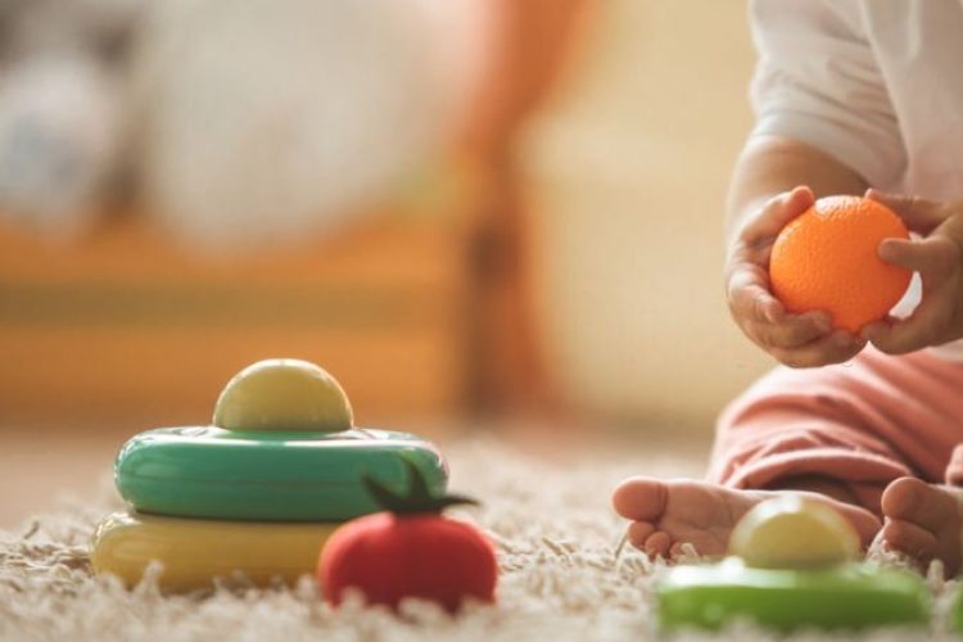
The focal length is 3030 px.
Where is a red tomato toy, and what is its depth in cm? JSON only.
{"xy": [408, 551], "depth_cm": 105.8}
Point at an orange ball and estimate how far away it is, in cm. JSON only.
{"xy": [839, 262], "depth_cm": 117.7}
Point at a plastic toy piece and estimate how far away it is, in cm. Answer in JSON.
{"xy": [268, 471], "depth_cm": 116.0}
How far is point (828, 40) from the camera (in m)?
1.428
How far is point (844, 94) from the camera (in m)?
1.421
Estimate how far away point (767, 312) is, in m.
1.200
